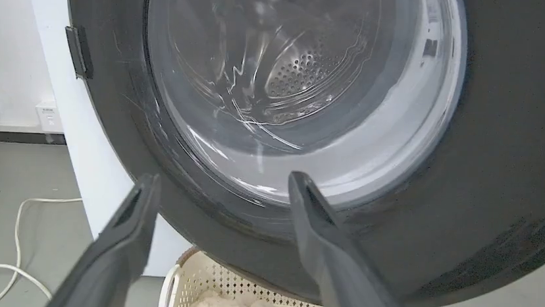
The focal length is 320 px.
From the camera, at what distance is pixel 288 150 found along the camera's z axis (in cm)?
49.4

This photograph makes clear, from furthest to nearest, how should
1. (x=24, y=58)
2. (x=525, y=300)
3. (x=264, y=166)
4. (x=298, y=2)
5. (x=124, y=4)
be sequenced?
(x=24, y=58) → (x=525, y=300) → (x=264, y=166) → (x=298, y=2) → (x=124, y=4)

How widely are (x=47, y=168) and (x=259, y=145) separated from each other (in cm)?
83.0

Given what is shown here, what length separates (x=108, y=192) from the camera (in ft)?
1.626

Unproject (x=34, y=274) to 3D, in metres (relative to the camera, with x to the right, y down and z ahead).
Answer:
(-0.504, 0.257, 0.613)

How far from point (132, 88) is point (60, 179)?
0.703 m

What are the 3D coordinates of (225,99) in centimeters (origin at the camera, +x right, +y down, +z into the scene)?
(-6.9, -7.7, 46.5)

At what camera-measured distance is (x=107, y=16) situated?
34.9 centimetres

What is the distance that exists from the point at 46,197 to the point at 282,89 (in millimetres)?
768

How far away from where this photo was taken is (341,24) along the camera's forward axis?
0.424m

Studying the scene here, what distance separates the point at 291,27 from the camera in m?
0.428

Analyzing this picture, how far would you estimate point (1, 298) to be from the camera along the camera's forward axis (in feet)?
1.833

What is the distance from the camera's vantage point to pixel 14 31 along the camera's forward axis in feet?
2.897

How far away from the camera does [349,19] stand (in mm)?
420

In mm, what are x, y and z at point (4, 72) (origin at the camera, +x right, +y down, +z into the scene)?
(-870, -266, 942)

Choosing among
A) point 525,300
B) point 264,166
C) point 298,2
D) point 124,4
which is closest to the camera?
point 124,4

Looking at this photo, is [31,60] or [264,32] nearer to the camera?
[264,32]

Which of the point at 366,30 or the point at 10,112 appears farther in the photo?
the point at 10,112

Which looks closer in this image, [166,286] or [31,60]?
[166,286]

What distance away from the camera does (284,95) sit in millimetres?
470

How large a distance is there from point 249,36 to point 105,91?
198 millimetres

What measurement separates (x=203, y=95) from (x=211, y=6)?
0.383 feet

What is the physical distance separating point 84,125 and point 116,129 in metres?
0.074
